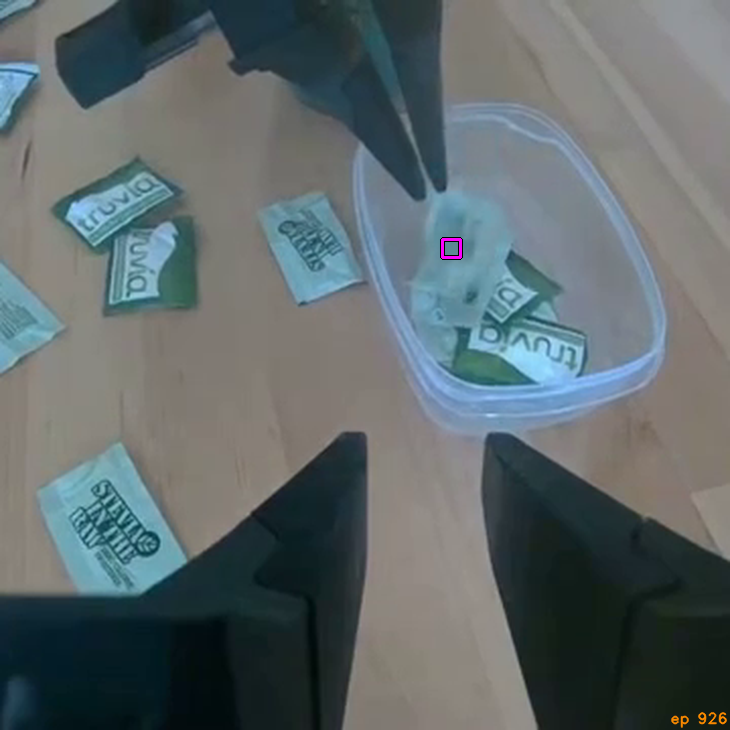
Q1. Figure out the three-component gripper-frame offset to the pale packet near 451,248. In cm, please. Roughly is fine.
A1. 3 centimetres to the right, then 0 centimetres up, then 19 centimetres forward.

